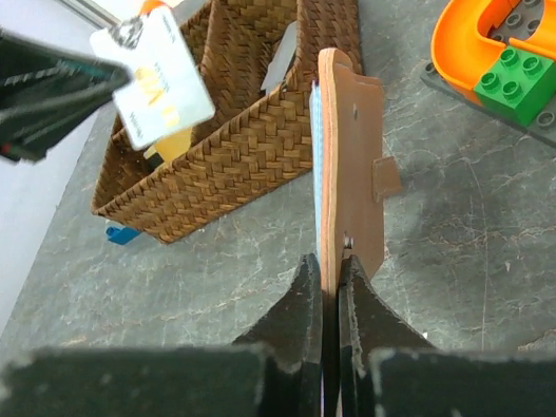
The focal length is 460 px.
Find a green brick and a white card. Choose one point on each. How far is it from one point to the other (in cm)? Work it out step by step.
Green brick: at (516, 89), depth ≈ 23.2 cm
White card: at (165, 102), depth ≈ 28.4 cm
Difference in the image plane ≈ 19.9 cm
Depth difference = 28.4 − 23.2 = 5.2 cm
Straight-line distance = √(difference in the image plane² + depth difference²) = √(19.9² + 5.2²) = 20.6 cm
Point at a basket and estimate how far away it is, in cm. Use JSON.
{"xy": [249, 153], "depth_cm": 34.1}
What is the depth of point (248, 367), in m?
0.033
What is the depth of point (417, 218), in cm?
28.0
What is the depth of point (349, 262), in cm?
13.0
